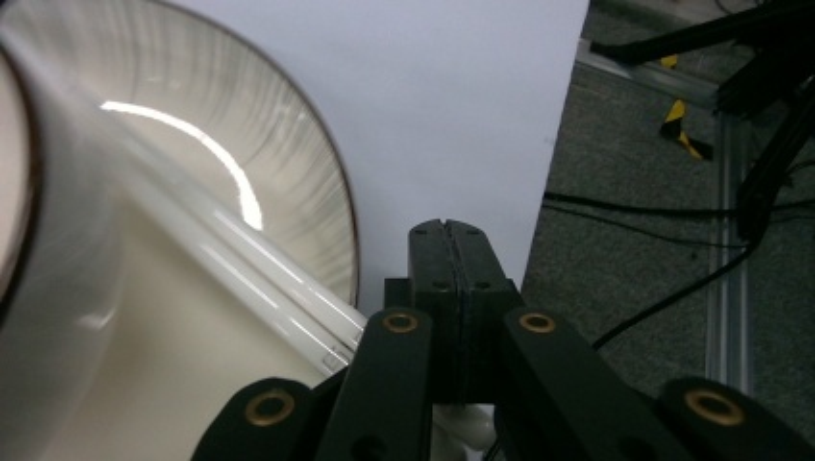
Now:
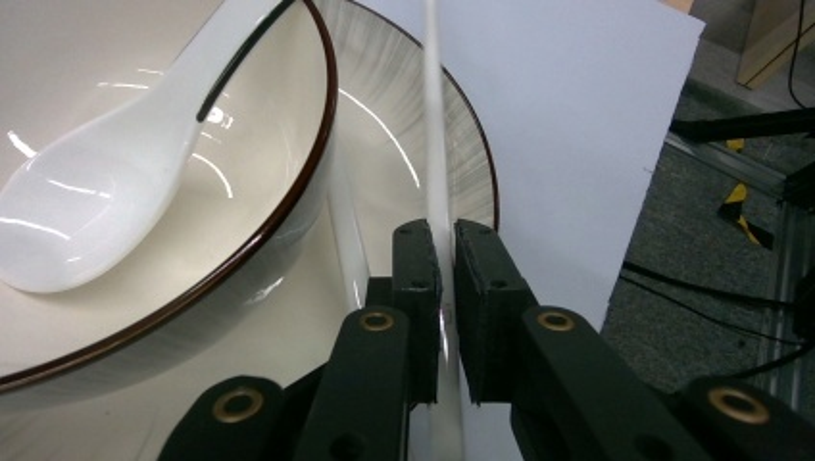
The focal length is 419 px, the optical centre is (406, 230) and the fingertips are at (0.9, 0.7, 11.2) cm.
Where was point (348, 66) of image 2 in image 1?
[155, 69]
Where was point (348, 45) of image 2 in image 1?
[144, 44]
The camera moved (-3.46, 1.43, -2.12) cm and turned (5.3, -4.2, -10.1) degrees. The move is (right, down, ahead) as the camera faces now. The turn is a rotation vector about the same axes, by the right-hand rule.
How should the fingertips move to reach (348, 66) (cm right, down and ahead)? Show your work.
In image 1: (155, 69)
Lens distortion: small
With the camera's turn undone = (155, 69) rotated by (-5.3, 4.2, 10.1) degrees = (229, 81)
Shift in x = 229 - 348 = -119 px
Pixels from centre = 229 - 406 = -177 px
Depth = (focal length × move right - pixels from centre × move ahead) / shift = (419 × (-3.46) - (-177) × (-2.12)) / (-119) = (-1449.74 - 375.24) / (-119) = -1824.98 / (-119) = 15.3 cm
Right of the camera = (x - centre x) × depth / focal length = (348 - 406) × 15.3 / 419 = -2.1 cm
Down from the camera = (y - centre y) × depth / focal length = (66 - 230) × 15.3 / 419 = -6.0 cm
From the fingertips = (right, down, depth) - fingertips = (-2.1, -6.0, 15.3) - (0.9, 0.7, 11.2) = (-3.0, -6.7, 4.1) cm
Between the fingers? no
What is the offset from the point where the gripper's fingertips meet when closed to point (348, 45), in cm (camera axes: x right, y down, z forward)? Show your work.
In image 1: (144, 44)
Lens distortion: small
With the camera's turn undone = (144, 44) rotated by (-5.3, 4.2, 10.1) degrees = (224, 58)
Shift in x = 224 - 348 = -124 px
Pixels from centre = 224 - 406 = -182 px
Depth = (focal length × move right - pixels from centre × move ahead) / shift = (419 × (-3.46) - (-182) × (-2.12)) / (-124) = (-1449.74 - 385.84) / (-124) = -1835.58 / (-124) = 14.8 cm
Right of the camera = (x - centre x) × depth / focal length = (348 - 406) × 14.8 / 419 = -2.0 cm
Down from the camera = (y - centre y) × depth / focal length = (45 - 230) × 14.8 / 419 = -6.5 cm
From the fingertips = (right, down, depth) - fingertips = (-2.0, -6.5, 14.8) - (0.9, 0.7, 11.2) = (-2.9, -7.2, 3.6) cm
Between the fingers? no
